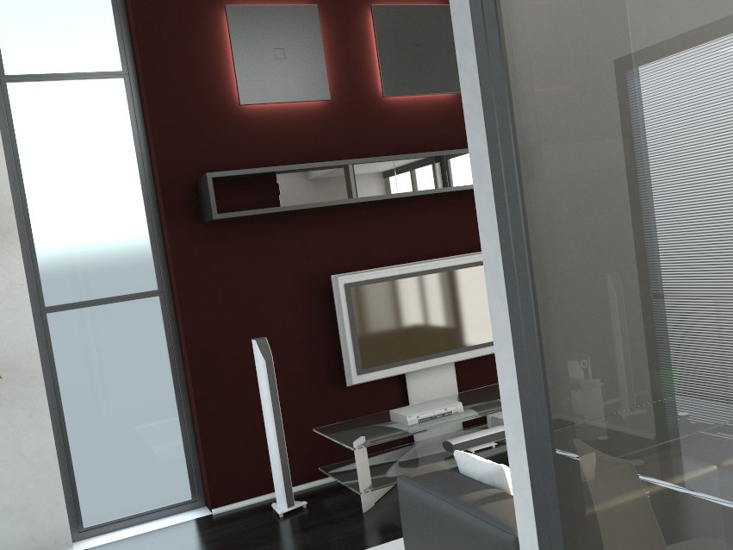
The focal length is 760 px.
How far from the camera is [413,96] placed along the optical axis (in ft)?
19.4

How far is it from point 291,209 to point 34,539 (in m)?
2.66

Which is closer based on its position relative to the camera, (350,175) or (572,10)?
(572,10)

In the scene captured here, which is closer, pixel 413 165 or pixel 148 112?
pixel 148 112

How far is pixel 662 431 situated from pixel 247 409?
4684 millimetres

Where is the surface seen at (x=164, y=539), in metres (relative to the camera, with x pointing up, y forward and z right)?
(-1.69, 4.86, -1.30)

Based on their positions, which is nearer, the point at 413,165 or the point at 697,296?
the point at 697,296

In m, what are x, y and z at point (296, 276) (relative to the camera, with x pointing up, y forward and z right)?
(-0.01, 5.50, -0.50)

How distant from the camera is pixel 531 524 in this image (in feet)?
3.70

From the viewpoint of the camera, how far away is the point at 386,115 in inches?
229

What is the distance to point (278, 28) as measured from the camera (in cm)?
542

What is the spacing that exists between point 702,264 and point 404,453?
4.93 metres

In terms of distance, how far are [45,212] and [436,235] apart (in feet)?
9.23

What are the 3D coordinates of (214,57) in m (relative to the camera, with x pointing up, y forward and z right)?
(1.49, 5.28, -1.04)

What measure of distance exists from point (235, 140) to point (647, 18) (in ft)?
15.5

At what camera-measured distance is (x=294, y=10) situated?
546 cm

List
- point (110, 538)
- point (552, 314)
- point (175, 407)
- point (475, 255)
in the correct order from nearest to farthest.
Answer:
point (552, 314) → point (110, 538) → point (175, 407) → point (475, 255)

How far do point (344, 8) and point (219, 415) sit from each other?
3.09m

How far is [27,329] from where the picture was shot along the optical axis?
4.77 m

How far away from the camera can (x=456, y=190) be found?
227 inches

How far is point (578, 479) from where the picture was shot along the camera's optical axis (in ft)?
3.34

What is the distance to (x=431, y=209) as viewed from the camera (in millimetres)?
5960

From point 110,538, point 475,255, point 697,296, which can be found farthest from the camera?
point 475,255
